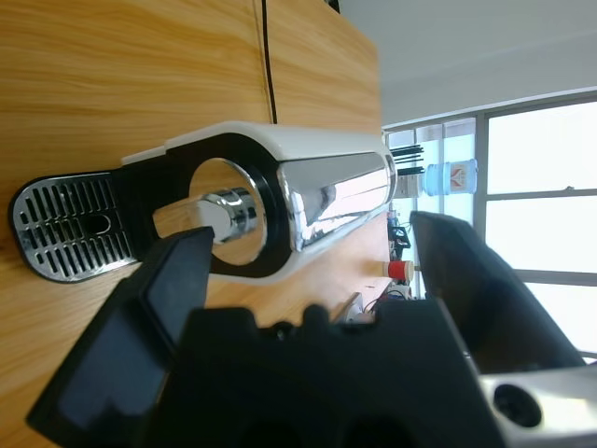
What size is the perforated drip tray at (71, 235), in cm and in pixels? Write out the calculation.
Physical size ≈ 8.2 cm
Edge pixels: (54, 177), (85, 279)
Apparent size = √((85 - 54)² + (279 - 177)²) = 107 px
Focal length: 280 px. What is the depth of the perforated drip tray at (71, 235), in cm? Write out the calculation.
Distance from the camera = focal length · physical size / apparent size = 280 · 8.2 / 107 = 21.5 cm
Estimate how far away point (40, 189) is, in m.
0.199
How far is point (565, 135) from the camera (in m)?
1.761
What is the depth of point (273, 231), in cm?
16.4
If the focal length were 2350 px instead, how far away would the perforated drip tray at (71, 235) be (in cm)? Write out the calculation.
Distance from the camera = focal length · physical size / apparent size = 2350 · 8.2 / 107 = 180.1 cm
